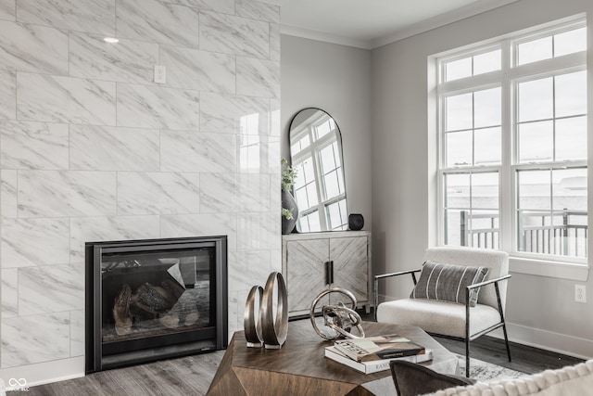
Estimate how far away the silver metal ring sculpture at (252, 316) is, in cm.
246.1
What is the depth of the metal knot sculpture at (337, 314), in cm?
257.6
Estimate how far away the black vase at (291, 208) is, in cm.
459.4
